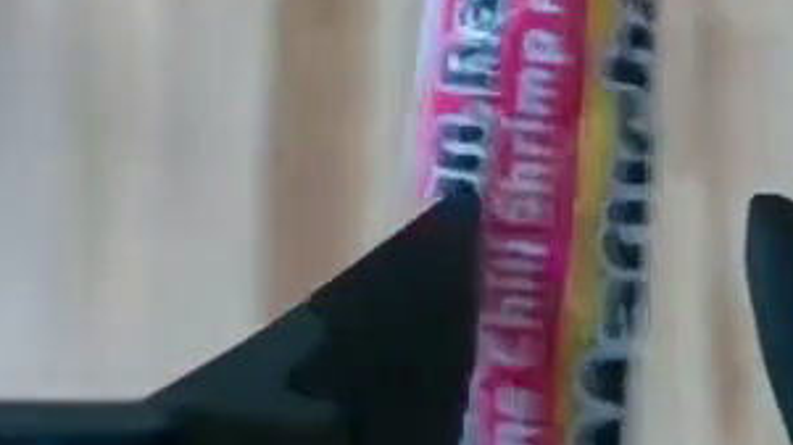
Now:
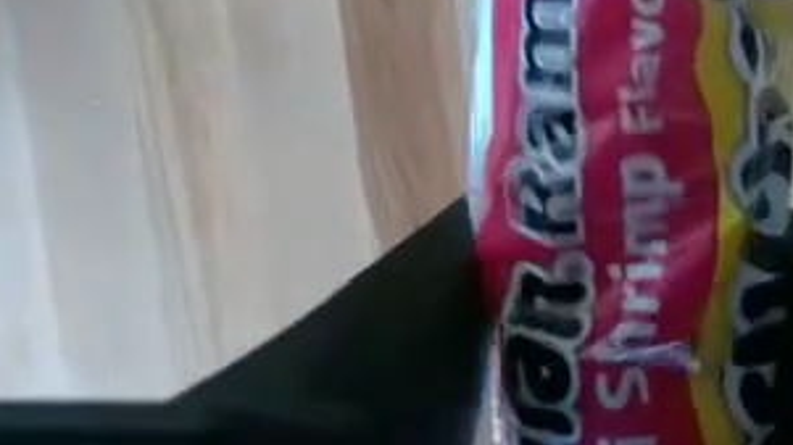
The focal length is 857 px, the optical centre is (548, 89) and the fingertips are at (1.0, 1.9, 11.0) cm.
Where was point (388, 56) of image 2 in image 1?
[301, 163]
